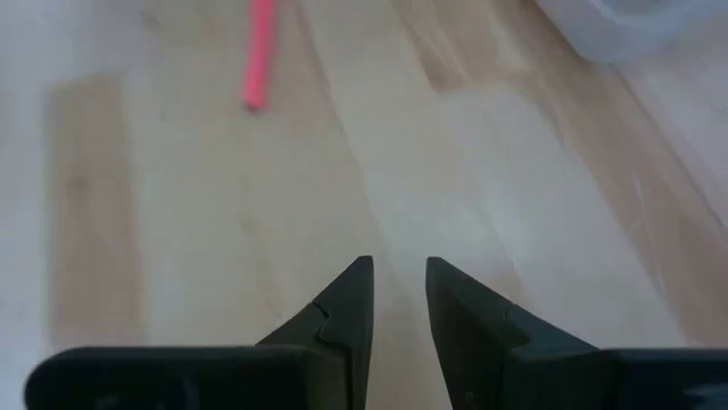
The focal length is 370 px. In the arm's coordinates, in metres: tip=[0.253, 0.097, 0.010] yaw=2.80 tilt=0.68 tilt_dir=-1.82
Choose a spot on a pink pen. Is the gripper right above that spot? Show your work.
Pink pen: pixel (254, 91)
Going straight down, the gripper lands at: (399, 283)
Offset right in the picture ~ -0.064 m
Offset up in the picture ~ 0.088 m
Picture right, in the arm's axes = (cos(yaw), sin(yaw)) = (cos(2.80), sin(2.80)) = (-0.942, 0.335)
Picture up, in the arm's axes = (-sin(yaw), cos(yaw)) = (-0.335, -0.942)
Move = offset right * picture right + offset up * picture up = -0.064 * (-0.942, 0.335) + 0.088 * (-0.335, -0.942) = (0.031, -0.104) m
Goal = tip + move = (0.253, 0.097) + (0.031, -0.104) = (0.284, -0.007) m
Length of the move = sqrt(0.031**2 + (-0.104)**2) = 0.109 m
Lined up (within 0.02 m)? 0.109 >= 0.02, so no
